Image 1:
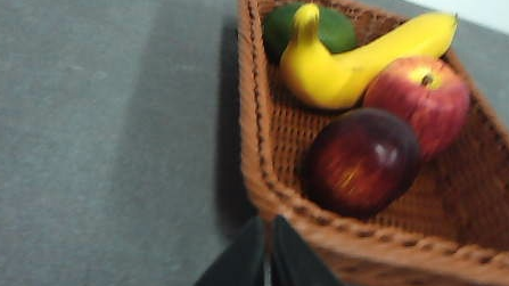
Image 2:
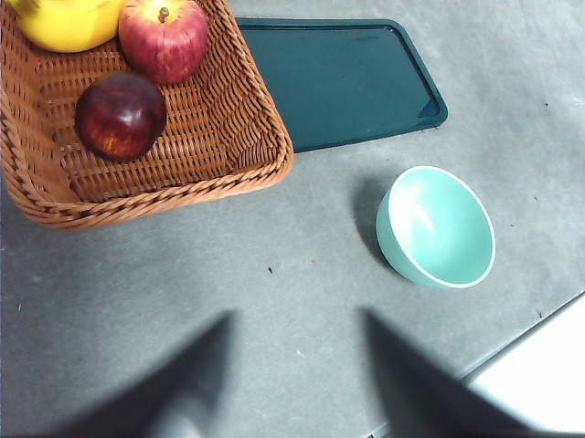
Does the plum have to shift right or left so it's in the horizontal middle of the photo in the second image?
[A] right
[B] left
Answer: A
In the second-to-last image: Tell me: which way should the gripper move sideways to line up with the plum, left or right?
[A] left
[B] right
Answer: B
